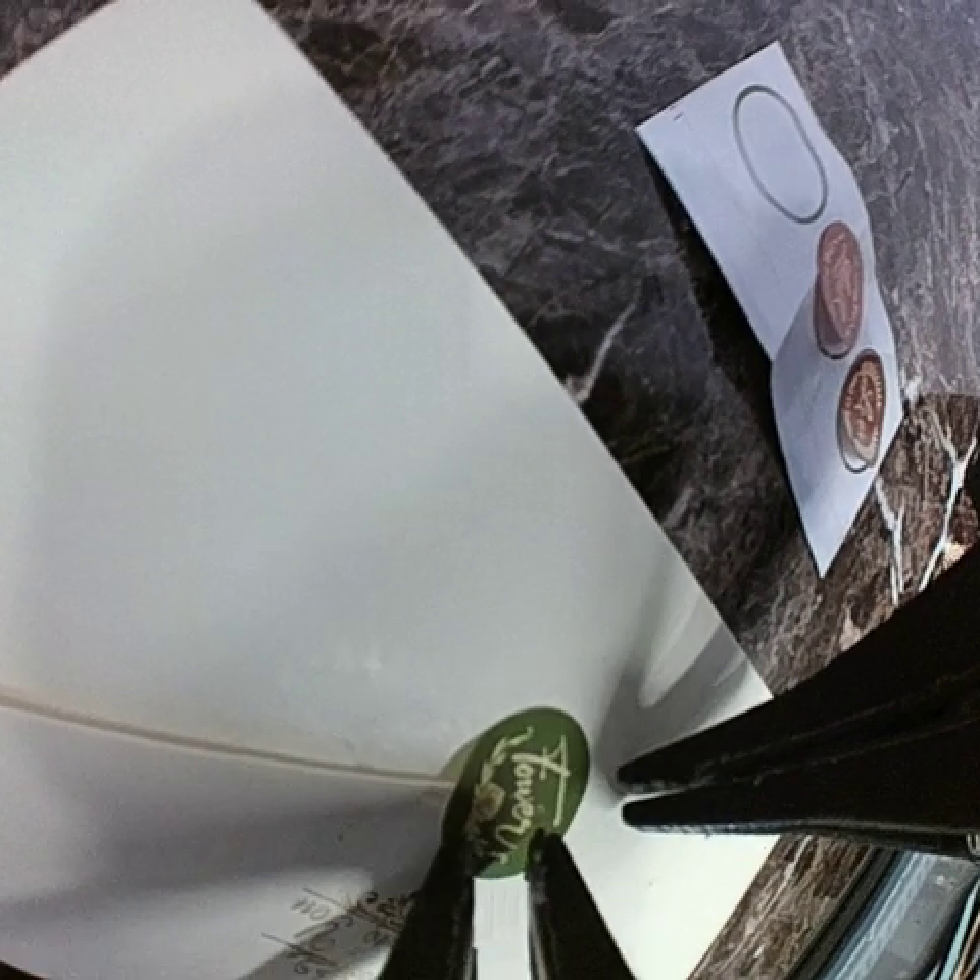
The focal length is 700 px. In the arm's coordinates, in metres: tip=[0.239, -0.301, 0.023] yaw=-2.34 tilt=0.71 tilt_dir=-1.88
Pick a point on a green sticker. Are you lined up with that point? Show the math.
Green sticker: pixel (525, 776)
Where the gripper would land if lowered vertically: (476, 843)
Gap right in the image ≈ 0.009 m
Gap up in the image ≈ 0.009 m
Image right, in the arm's axes = (cos(yaw), sin(yaw)) = (cos(-2.34), sin(-2.34)) = (-0.696, -0.718)
Image up, in the arm's axes = (-sin(yaw), cos(yaw)) = (0.718, -0.696)
Move = gap right × image right + gap up × image up = 0.009 × (-0.696, -0.718) + 0.009 × (0.718, -0.696) = (0.000, -0.013) m
Goal = tip + move = (0.239, -0.301) + (0.000, -0.013) = (0.239, -0.314) m
Distance to move = √(0.000² + (-0.013)²) = 0.013 m
Lined up (within 0.02 m)? 0.013 < 0.02, so yes
